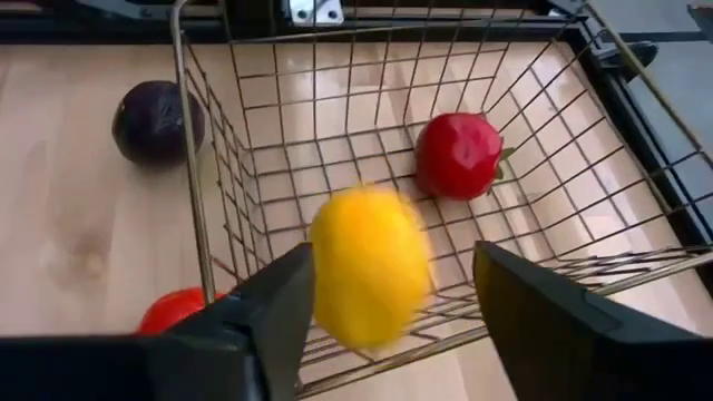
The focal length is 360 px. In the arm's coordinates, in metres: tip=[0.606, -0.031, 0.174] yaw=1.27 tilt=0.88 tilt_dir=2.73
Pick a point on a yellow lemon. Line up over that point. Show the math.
Yellow lemon: at (370, 282)
Where the gripper would land: (381, 278)
Error right in the picture: about -0.004 m
Error up in the picture: about -0.001 m
Picture right, in the arm's axes = (cos(yaw), sin(yaw)) = (cos(1.27), sin(1.27)) = (0.296, 0.955)
Picture up, in the arm's axes = (-sin(yaw), cos(yaw)) = (-0.955, 0.296)
Move = error right * picture right + error up * picture up = -0.004 * (0.296, 0.955) + (-0.001) * (-0.955, 0.296) = (0.000, -0.004) m
Target = tip + move = (0.606, -0.031) + (0.000, -0.004) = (0.606, -0.035) m
Length of the move = sqrt(0.000^2 + (-0.004)^2) = 0.004 m
Lined up already (within 0.02 m)? 0.004 < 0.02, so yes
